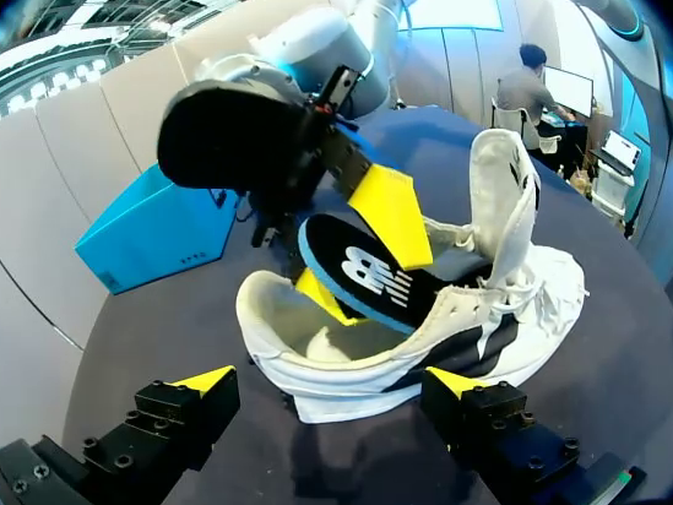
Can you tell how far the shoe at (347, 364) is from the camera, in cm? 13 centimetres
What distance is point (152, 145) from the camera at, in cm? 186 centimetres
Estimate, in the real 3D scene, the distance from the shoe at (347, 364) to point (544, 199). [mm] 410 millimetres
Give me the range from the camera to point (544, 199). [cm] 31 centimetres
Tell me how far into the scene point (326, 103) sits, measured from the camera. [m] 0.13 metres
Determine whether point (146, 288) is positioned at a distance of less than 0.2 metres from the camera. nope
